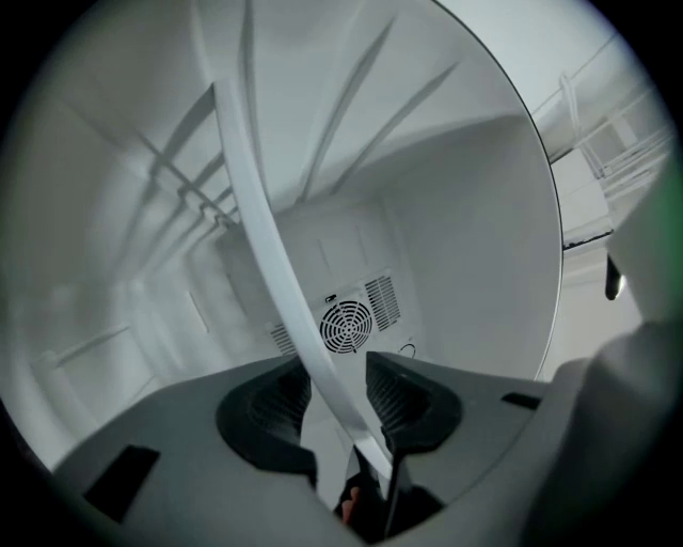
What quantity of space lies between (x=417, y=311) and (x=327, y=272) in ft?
0.618

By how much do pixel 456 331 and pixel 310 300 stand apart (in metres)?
0.242

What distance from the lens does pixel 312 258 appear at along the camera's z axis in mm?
225

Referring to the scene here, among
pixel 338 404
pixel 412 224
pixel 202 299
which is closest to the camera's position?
pixel 338 404

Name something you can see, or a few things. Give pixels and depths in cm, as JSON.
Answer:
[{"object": "round fan grille", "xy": [345, 326], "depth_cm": 23.9}]

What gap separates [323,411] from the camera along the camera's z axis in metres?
0.235

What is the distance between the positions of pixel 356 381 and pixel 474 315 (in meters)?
0.217

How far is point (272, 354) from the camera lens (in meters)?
0.213

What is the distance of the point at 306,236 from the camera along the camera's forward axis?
0.221 m

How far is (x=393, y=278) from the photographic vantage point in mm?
266

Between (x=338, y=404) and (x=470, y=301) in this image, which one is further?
(x=470, y=301)

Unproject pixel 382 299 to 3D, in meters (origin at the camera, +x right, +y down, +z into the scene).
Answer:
(0.067, 0.044, 0.260)

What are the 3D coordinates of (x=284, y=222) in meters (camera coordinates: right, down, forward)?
(-0.080, -0.070, 0.211)

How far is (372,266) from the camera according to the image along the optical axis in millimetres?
254

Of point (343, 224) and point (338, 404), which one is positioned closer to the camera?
point (338, 404)

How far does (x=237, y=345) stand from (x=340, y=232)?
22.5cm

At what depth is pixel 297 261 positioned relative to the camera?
21.9 cm

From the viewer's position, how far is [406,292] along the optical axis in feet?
0.901
